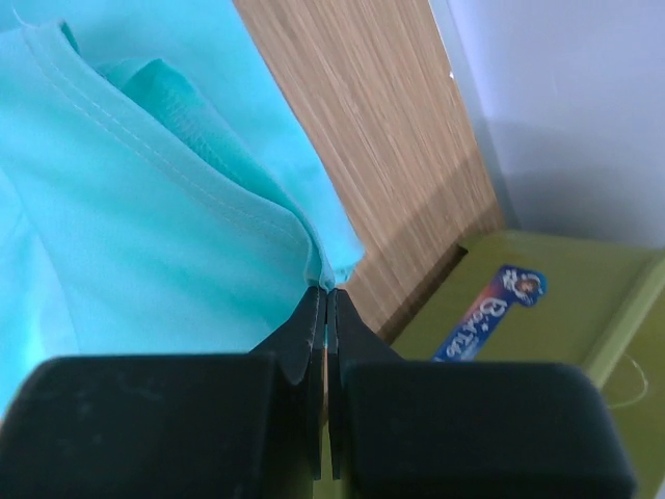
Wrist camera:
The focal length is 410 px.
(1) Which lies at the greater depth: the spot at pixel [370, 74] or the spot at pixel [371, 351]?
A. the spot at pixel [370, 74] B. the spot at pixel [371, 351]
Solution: A.
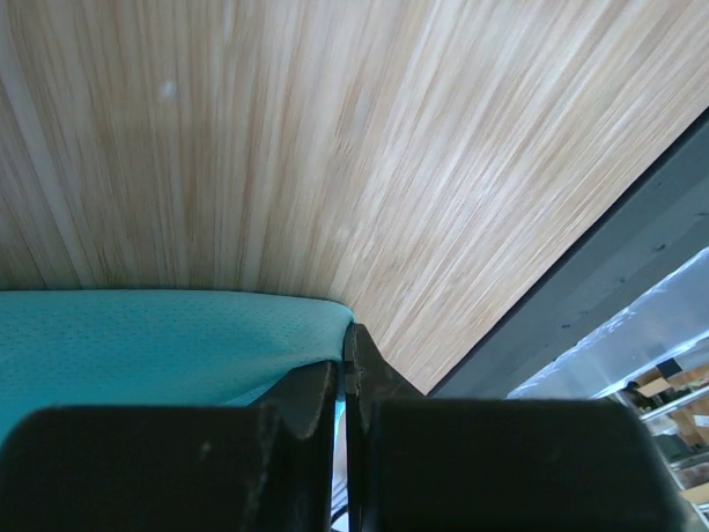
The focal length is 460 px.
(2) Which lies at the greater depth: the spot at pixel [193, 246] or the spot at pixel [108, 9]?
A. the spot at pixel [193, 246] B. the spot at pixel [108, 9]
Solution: A.
